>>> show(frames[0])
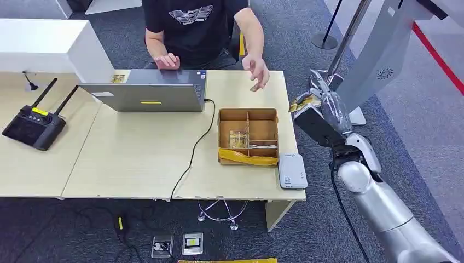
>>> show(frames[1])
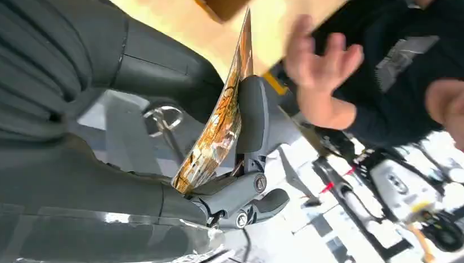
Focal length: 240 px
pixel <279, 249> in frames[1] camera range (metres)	4.63
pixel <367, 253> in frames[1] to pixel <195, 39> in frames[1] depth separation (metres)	3.79
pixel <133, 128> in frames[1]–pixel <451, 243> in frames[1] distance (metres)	1.96
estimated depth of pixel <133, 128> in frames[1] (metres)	1.35
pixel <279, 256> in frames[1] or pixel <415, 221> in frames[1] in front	pixel <415, 221> in frames[1]
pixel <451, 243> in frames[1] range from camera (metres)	1.41
